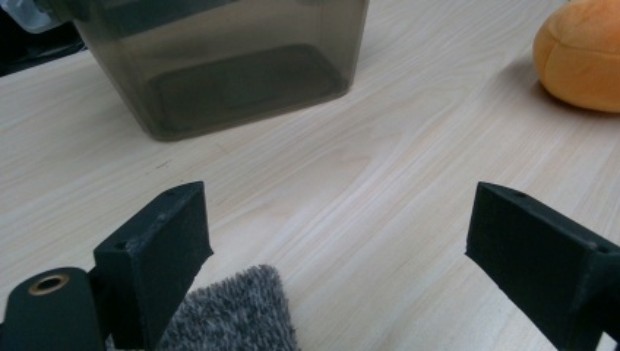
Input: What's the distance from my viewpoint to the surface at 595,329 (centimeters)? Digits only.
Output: 6.6
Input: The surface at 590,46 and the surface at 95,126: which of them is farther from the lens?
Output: surface at 95,126
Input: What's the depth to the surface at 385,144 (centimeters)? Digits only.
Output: 26.0
